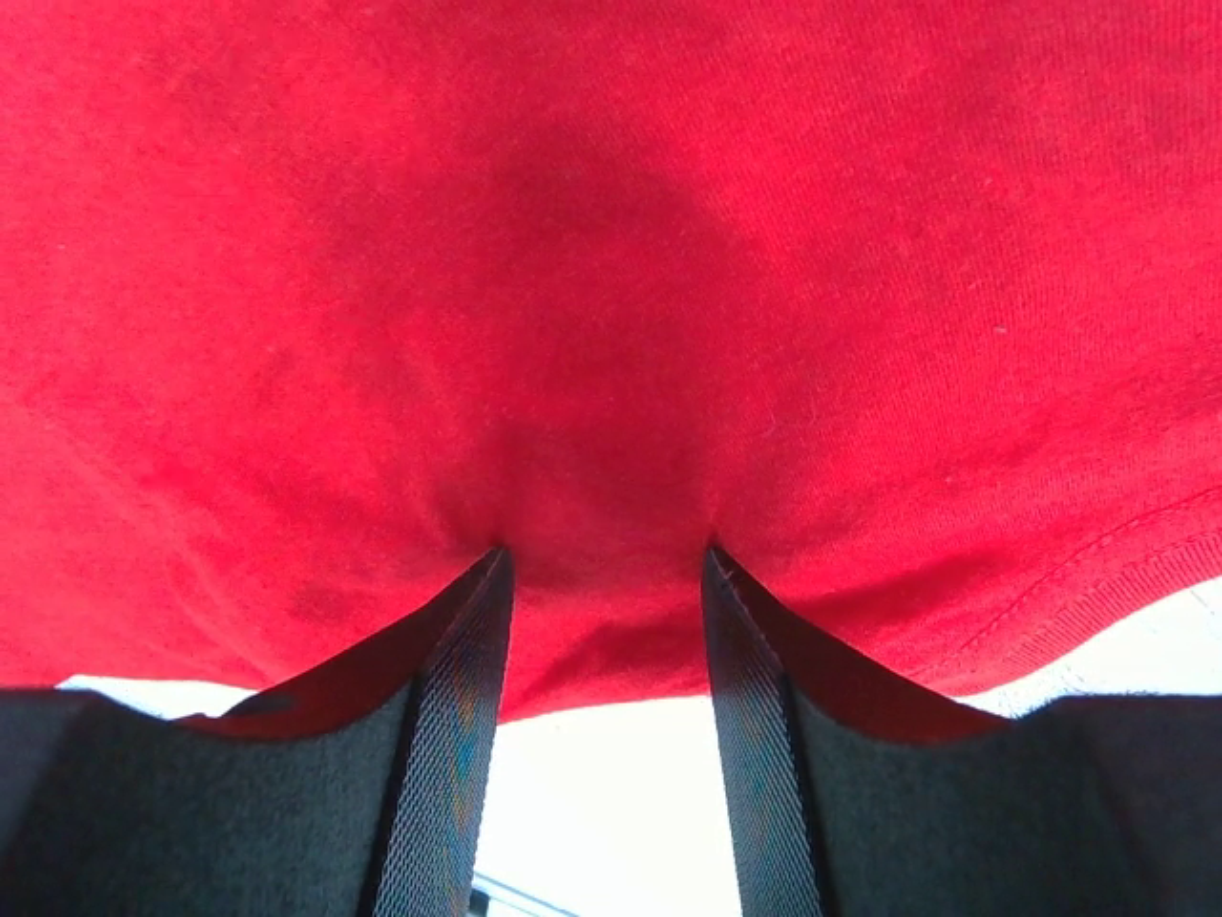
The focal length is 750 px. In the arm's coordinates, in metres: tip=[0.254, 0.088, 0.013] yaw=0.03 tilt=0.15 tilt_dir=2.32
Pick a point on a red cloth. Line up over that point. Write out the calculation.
Red cloth: pixel (384, 287)
Going straight down, the gripper lands at: (604, 563)
Gap right in the picture ≈ -0.032 m
Gap up in the picture ≈ 0.060 m
Picture right, in the arm's axes = (cos(yaw), sin(yaw)) = (cos(0.03), sin(0.03)) = (1.000, 0.030)
Picture up, in the arm's axes = (-sin(yaw), cos(yaw)) = (-0.030, 1.000)
Move = gap right · picture right + gap up · picture up = -0.032 · (1.000, 0.030) + 0.060 · (-0.030, 1.000) = (-0.034, 0.059) m
Goal = tip + move = (0.254, 0.088) + (-0.034, 0.059) = (0.220, 0.147) m
Length of the move = √((-0.034)² + 0.059²) = 0.068 m
Lined up before the move (within 0.02 m)? 0.068 ≥ 0.02, so no
